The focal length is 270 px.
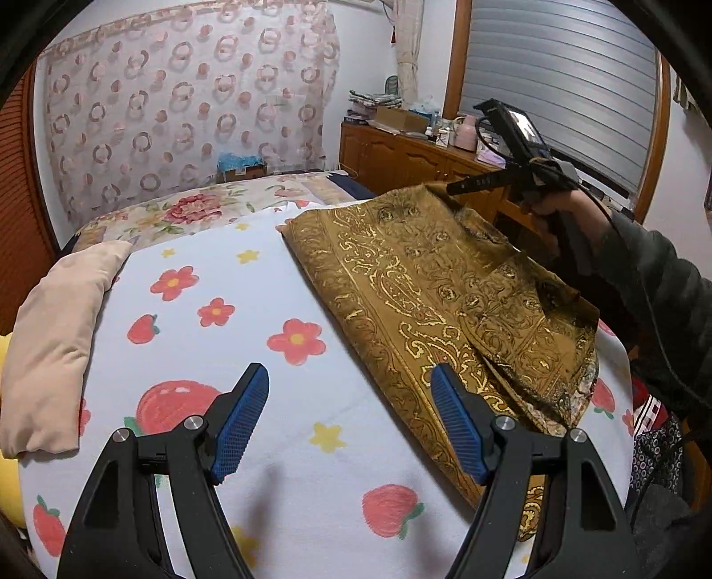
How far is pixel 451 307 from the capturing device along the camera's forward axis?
231mm

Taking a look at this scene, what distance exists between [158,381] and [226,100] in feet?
6.397

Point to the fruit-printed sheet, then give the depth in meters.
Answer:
[222,338], 0.200 meters

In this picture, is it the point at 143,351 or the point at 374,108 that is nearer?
the point at 143,351

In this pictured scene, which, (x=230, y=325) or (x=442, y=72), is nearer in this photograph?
(x=230, y=325)

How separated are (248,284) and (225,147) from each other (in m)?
1.835

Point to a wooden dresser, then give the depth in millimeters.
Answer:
[400,151], 1515 millimeters

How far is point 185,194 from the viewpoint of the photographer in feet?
3.473

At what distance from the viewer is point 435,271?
0.267 meters

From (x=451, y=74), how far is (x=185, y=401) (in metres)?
2.143

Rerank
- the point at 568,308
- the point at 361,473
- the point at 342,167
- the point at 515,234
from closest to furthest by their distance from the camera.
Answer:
the point at 361,473, the point at 568,308, the point at 515,234, the point at 342,167

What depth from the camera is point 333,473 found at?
0.138 metres

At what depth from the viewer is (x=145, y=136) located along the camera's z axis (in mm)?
1167

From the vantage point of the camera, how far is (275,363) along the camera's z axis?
0.626 ft

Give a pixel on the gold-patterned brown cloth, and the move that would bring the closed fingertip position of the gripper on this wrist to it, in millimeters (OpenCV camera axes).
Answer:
(445, 285), offset (92, -48, 122)

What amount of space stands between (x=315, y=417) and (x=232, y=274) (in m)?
0.168

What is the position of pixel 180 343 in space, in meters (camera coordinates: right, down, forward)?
(-0.135, 0.035, 0.189)

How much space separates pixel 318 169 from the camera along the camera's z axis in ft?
6.618

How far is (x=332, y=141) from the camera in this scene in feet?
6.386

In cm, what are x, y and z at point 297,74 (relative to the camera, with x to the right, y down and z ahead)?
(-37.0, -158.8, 143.1)
